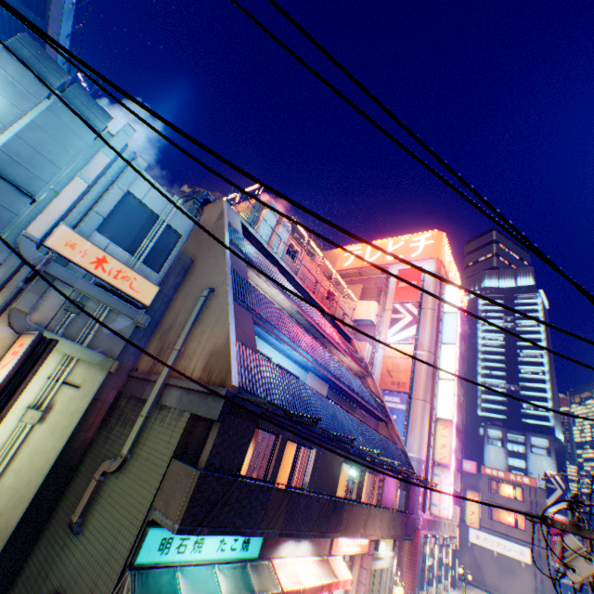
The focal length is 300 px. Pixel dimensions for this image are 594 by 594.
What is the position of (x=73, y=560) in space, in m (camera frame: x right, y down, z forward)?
(-5.59, 6.59, 7.43)

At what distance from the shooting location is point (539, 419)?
200 ft

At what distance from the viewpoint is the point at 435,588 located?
83.0 feet

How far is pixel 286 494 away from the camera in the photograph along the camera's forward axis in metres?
9.10

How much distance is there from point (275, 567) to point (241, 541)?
1930 mm

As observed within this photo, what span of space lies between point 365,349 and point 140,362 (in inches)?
820

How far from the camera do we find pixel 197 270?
12648 mm

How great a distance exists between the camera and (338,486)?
1517cm

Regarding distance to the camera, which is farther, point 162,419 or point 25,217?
point 162,419

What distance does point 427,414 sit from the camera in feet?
81.8

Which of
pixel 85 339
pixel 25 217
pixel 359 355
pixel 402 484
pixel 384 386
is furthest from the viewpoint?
pixel 384 386

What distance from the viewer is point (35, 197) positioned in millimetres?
6711

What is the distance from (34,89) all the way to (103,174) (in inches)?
80.4

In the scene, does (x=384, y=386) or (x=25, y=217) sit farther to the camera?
(x=384, y=386)

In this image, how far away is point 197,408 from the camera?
791cm

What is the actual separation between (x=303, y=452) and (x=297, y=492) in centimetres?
312

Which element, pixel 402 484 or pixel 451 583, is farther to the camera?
pixel 451 583

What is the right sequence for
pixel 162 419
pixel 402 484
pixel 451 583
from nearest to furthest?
pixel 162 419
pixel 402 484
pixel 451 583

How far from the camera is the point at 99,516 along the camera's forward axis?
25.5 feet

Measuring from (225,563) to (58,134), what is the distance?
12111 mm

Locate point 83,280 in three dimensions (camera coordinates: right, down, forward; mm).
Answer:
(-5332, -405, 7402)

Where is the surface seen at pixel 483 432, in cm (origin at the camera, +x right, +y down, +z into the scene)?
(4069, 2973, 6494)

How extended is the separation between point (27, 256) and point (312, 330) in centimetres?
1494
